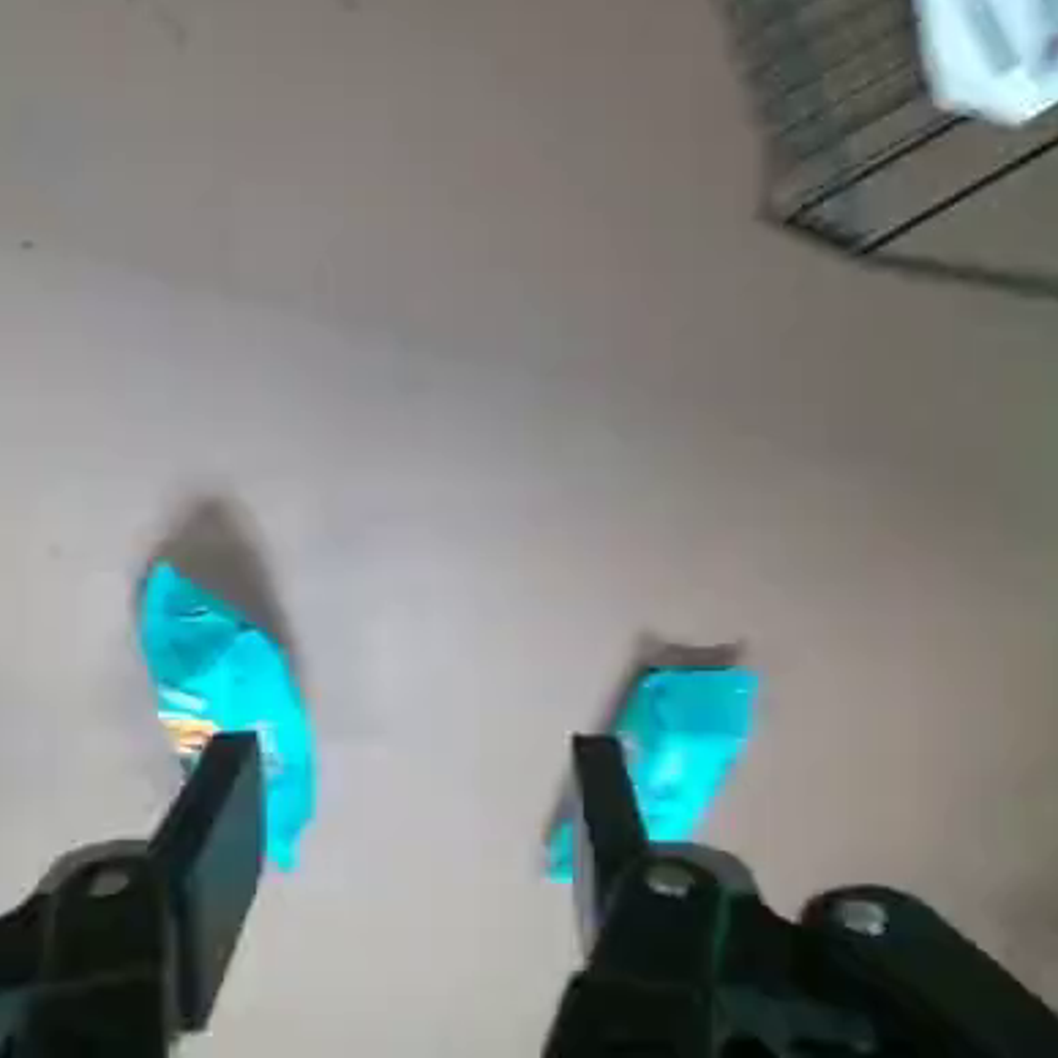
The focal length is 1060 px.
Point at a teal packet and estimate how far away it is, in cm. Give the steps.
Location: (222, 677)
Endpoints: (170, 737), (296, 687)
Size in the image = √((296 - 170)² + (737 - 687)²) = 136 px
True size ≈ 4.8 cm
Distance from the camera = focal length · true size / size in the image = 1060 · 4.8 / 136 = 37.4 cm
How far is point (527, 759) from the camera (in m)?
0.48
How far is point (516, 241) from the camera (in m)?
0.38
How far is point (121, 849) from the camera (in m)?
0.11
